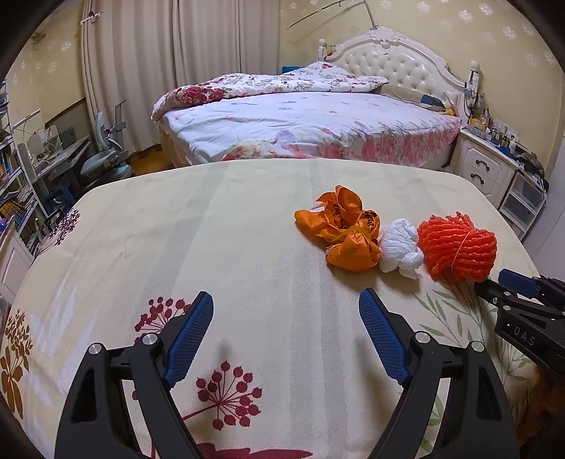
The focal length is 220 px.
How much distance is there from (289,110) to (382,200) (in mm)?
523

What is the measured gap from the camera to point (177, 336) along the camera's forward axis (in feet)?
0.241

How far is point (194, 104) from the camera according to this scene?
0.847 meters

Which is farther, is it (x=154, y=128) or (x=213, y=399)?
(x=154, y=128)

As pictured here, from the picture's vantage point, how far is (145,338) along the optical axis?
66 mm

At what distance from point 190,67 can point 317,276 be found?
106.36 inches

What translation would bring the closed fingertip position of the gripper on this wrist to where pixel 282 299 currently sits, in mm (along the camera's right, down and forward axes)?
(-2, 9, 19)

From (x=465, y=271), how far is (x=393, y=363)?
11.8 centimetres

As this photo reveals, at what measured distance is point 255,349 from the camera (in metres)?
0.123

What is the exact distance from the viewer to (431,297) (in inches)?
5.59

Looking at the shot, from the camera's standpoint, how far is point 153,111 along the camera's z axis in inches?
42.00

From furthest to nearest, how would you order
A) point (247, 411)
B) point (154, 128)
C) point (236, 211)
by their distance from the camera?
point (154, 128), point (236, 211), point (247, 411)

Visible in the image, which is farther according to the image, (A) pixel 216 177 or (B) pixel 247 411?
(A) pixel 216 177

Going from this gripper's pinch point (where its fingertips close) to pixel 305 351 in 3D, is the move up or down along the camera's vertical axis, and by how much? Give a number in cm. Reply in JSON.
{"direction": "down", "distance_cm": 3.7}

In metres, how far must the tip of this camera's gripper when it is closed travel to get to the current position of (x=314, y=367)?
0.050

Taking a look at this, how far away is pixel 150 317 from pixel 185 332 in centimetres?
8.7

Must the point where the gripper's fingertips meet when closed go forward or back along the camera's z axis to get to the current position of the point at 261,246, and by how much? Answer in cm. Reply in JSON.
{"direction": "forward", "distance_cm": 5.5}

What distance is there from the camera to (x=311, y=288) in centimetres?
15.5

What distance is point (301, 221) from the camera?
7.61 inches

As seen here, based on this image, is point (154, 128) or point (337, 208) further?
point (154, 128)

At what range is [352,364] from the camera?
0.113 metres

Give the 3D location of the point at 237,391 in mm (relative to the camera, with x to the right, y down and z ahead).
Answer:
(-28, 91, 102)

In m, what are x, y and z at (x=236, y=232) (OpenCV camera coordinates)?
(-0.045, -0.005, 0.199)

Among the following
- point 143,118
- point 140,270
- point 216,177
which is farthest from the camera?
point 143,118

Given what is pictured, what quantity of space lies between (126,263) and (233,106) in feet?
2.585

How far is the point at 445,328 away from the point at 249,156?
12.80 inches

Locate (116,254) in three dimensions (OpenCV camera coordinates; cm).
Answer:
(-18.2, 1.8, 17.9)
